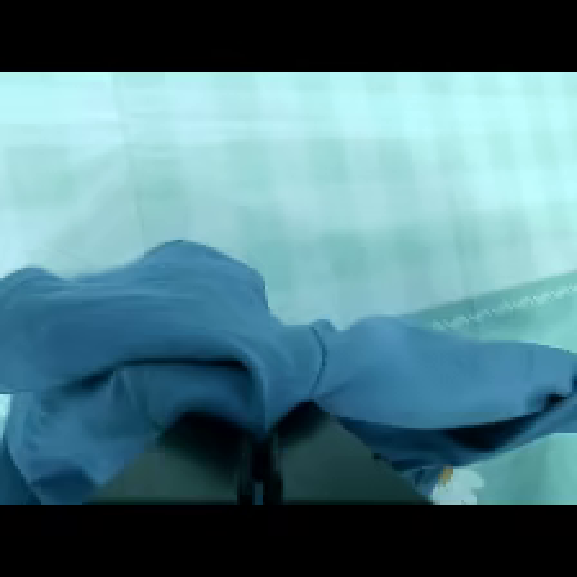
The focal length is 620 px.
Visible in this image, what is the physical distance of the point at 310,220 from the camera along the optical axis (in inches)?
19.28

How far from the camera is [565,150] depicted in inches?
26.90

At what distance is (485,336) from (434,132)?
19.9 cm

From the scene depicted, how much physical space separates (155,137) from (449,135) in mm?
300

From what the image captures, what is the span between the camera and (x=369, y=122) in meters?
0.53

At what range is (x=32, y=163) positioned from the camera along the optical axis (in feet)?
1.24

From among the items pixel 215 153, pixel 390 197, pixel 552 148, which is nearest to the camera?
pixel 215 153

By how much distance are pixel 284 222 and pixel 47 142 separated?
0.589 feet

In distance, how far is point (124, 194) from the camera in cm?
40.7

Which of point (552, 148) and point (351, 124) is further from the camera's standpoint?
point (552, 148)

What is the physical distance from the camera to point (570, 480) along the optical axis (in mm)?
647

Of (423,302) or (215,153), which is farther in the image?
(423,302)

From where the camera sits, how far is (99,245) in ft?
1.29

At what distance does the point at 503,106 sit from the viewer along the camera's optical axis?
63.4 cm

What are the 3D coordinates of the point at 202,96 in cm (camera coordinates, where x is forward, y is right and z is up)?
(44.7, -4.8, 14.6)

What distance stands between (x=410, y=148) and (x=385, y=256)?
10.6 centimetres

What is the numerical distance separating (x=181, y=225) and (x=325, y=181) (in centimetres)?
13.7

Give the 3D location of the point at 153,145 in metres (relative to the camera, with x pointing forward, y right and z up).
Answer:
(0.423, -0.079, 0.105)

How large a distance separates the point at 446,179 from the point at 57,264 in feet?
1.21

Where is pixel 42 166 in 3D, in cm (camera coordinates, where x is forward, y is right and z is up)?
(38.1, -13.9, 8.2)

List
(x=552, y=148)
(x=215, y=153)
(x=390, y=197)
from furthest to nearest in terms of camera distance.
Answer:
(x=552, y=148) > (x=390, y=197) > (x=215, y=153)

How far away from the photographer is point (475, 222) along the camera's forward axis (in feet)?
1.95

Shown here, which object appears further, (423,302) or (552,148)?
(552,148)
